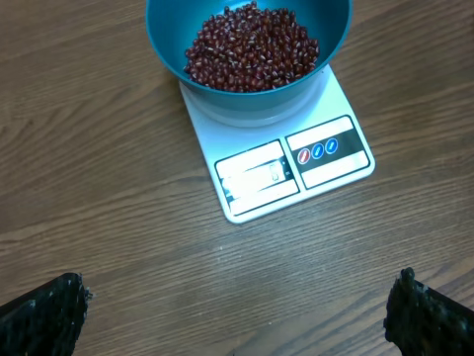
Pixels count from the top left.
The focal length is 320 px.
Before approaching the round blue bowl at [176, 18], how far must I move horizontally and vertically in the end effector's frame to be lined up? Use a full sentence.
In the gripper's frame, pointing the fingers straight at the round blue bowl at [176, 18] calls for a shift of 2.4 inches to the left and 3.0 inches up.

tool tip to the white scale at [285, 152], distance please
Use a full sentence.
Measured from the fingertips, the white scale is 8.9 inches away.

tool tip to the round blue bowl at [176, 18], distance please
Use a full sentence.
Measured from the fingertips, the round blue bowl is 11.0 inches away.

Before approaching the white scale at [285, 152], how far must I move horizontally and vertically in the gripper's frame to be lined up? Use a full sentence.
In the end effector's frame, pointing the fingers straight at the white scale at [285, 152] calls for a shift of 1.7 inches to the right and 1.6 inches down.

